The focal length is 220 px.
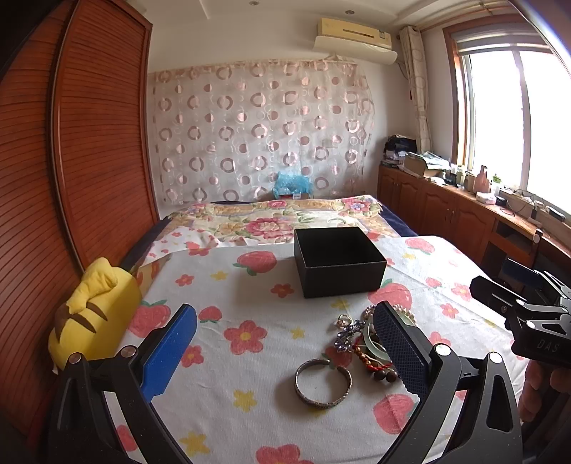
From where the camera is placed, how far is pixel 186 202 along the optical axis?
2139 mm

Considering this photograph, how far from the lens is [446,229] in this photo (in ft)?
4.336

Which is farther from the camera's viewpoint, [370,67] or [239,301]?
[370,67]

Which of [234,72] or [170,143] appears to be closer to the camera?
[234,72]

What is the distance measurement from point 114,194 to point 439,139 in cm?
259.8

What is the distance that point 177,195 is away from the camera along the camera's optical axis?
2.093m

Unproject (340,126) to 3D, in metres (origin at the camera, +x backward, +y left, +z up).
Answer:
(-1.949, -0.558, 1.179)

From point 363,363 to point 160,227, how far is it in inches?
48.62

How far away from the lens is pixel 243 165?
2059mm

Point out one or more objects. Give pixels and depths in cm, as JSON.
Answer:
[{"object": "strawberry-print cloth", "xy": [249, 374], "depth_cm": 21.1}]

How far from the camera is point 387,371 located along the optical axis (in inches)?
7.56

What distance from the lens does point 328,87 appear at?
5.780ft

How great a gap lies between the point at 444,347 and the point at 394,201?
2.257 metres

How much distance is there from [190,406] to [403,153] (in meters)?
2.401

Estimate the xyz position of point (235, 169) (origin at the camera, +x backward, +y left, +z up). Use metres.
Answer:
(-2.066, 0.495, 0.727)

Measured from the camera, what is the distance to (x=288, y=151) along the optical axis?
2074 mm

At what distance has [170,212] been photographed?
7.069 feet

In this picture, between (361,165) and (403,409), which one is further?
(361,165)
